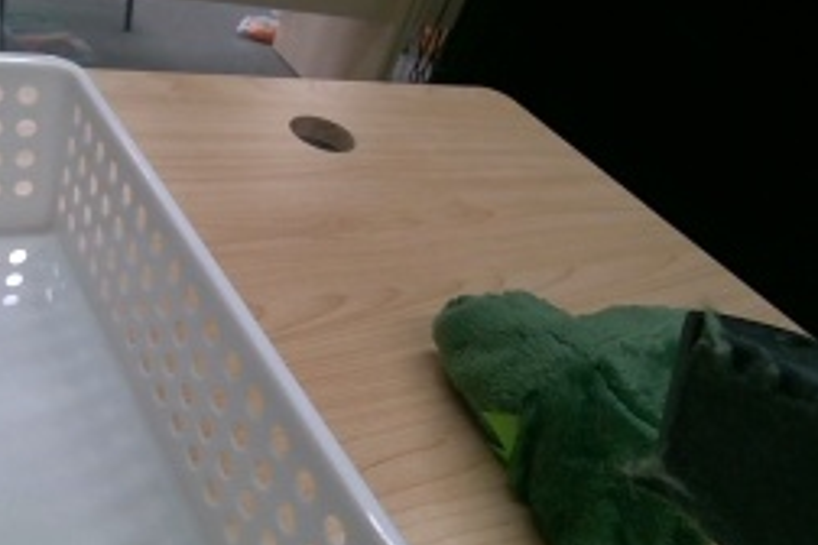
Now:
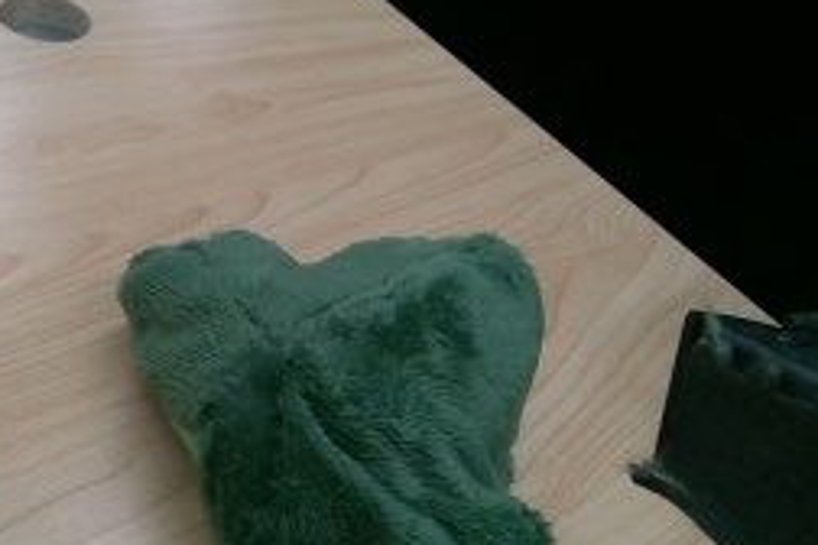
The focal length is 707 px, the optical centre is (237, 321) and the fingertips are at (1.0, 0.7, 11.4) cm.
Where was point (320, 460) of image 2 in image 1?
[628, 425]
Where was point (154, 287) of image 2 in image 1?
[474, 319]
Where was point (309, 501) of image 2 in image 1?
[620, 450]
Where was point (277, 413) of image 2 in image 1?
[589, 398]
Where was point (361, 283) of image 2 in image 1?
[635, 327]
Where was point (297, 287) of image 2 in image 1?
[587, 325]
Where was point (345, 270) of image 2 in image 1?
[618, 319]
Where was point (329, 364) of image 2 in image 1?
[625, 370]
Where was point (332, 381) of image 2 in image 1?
[629, 379]
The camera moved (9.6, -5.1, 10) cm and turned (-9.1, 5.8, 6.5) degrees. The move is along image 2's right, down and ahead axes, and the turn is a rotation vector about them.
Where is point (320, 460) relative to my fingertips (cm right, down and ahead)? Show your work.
Match in image 1: (628, 425)
Lens distortion: small
Without the rotation = (628, 425) rotated by (9.1, -5.8, -6.5) degrees = (540, 271)
Shift in x = 540 − 320 = 220 px
Pixels from centre = 540 − 237 = 303 px
Depth = (focal length × move right − pixels from centre × move ahead) / shift = (707 × 9.6 − 303 × 10) / 220 = (6787.2 − 3030) / 220 = 3757.2 / 220 = 17.1 cm
Right of the camera = (x − centre x) × depth / focal length = (320 − 237) × 17.1 / 707 = 2.0 cm
Down from the camera = (y − centre y) × depth / focal length = (460 − 321) × 17.1 / 707 = 3.4 cm
Offset = (right, down, depth) − fingertips = (2.0, 3.4, 17.1) − (1.0, 0.7, 11.4) = (1.0, 2.7, 5.7) cm
Between the fingers? no
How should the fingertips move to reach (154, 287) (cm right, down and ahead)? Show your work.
Match in image 1: (474, 319)
Lens distortion: small
Without the rotation = (474, 319) rotated by (9.1, -5.8, -6.5) degrees = (392, 185)
Shift in x = 392 − 154 = 238 px
Pixels from centre = 392 − 237 = 155 px
Depth = (focal length × move right − pixels from centre × move ahead) / shift = (707 × 9.6 − 155 × 10) / 238 = (6787.2 − 1550) / 238 = 5237.2 / 238 = 22.0 cm
Right of the camera = (x − centre x) × depth / focal length = (154 − 237) × 22.0 / 707 = -2.6 cm
Down from the camera = (y − centre y) × depth / focal length = (287 − 321) × 22.0 / 707 = -1.1 cm
Offset = (right, down, depth) − fingertips = (-2.6, -1.1, 22.0) − (1.0, 0.7, 11.4) = (-3.6, -1.8, 10.6) cm
Between the fingers? no
